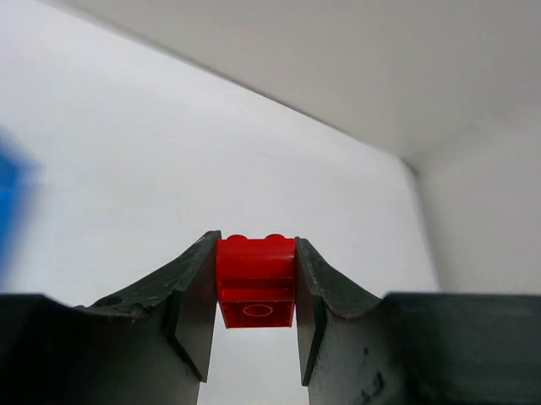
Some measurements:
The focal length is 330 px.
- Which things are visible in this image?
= A red toy brick, two dark gripper fingers, a blurred blue shape and plain pale surfaces are visible.
- Give me the depth of the point at (x=499, y=56). Answer in centimeters. Round it. Leave out the unit.
= 54
- From where this photo was taken, how far away is the point at (x=341, y=277)? Answer in centimeters. Round it. Leave out the unit.
= 9
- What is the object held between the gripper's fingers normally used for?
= Building toy constructions.
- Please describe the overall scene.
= A dark two-fingered gripper holds a small red toy brick with studs on its top. Behind it are blurred, pale, plain surfaces that meet at a corner. A blurred blue shape is partly visible at the left edge.
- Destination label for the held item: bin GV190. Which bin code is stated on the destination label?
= GV190
- Can you tell how far the red brick at pixel (x=256, y=279) is from the camera? Answer in centimeters. Round it. Leave out the unit.
= 13
